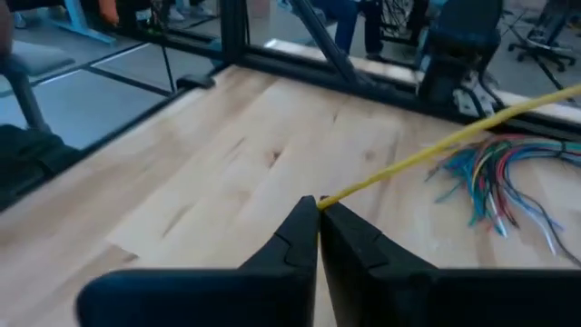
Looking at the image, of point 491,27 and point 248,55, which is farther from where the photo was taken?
point 248,55

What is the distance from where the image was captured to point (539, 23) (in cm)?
293.7

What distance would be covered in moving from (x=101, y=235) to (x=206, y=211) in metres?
0.09

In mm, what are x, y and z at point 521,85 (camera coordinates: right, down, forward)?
(1919, -620, 2414)

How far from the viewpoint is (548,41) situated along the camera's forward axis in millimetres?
2890

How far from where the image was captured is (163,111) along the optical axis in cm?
39.6

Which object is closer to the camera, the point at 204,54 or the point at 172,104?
the point at 172,104

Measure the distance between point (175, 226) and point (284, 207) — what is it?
99mm

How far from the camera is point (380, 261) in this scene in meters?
0.06

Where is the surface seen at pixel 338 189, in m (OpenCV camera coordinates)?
(0.051, 0.030, 0.311)

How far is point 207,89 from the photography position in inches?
17.92

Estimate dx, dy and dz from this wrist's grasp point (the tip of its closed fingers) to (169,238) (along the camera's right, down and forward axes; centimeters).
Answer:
(-11.1, 4.6, 13.7)

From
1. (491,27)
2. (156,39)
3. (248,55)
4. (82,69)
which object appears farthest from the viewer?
(82,69)

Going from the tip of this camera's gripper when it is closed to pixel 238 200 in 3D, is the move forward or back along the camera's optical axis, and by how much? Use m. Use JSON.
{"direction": "forward", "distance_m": 0.177}

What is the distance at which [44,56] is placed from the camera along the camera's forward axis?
60.0 centimetres

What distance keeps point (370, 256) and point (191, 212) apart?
9.25 inches

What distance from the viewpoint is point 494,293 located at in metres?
0.03

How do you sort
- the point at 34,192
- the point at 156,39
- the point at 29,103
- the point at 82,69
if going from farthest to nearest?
the point at 82,69
the point at 29,103
the point at 156,39
the point at 34,192

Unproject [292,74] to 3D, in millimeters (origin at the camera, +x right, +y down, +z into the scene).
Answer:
(6, -147, 505)

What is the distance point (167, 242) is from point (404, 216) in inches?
8.62

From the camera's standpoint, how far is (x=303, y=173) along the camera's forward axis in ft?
1.07

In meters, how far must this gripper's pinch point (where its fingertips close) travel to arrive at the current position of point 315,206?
0.02

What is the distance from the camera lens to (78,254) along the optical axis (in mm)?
227

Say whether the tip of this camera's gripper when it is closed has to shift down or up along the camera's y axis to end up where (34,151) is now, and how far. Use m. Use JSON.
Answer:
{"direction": "up", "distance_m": 0.028}

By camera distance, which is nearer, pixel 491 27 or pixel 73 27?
pixel 491 27

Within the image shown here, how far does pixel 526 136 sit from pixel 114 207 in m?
0.50

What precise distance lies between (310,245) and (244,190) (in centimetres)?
23.5
